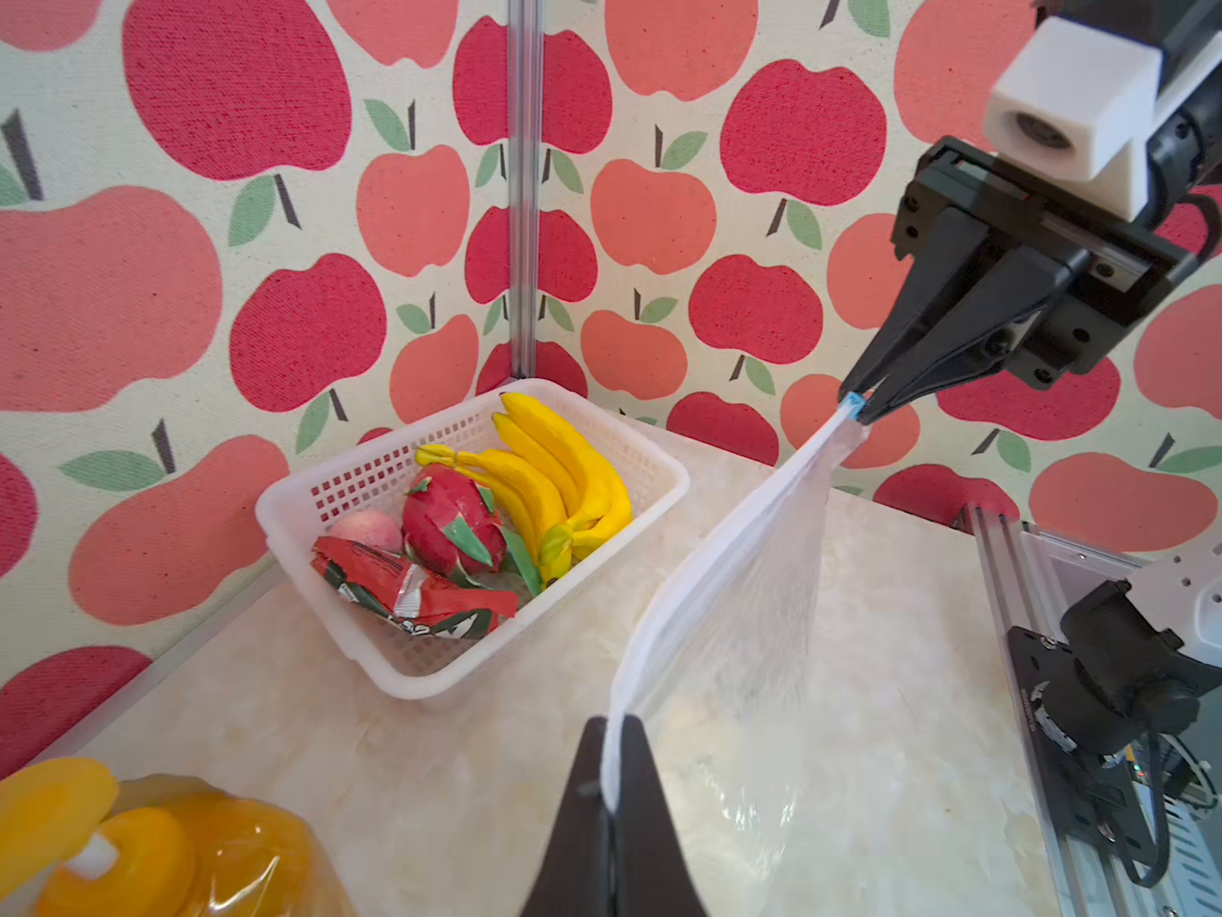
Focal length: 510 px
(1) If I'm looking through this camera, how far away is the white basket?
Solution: approximately 51.9 cm
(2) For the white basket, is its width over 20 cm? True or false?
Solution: true
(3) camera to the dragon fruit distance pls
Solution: approximately 48.3 cm
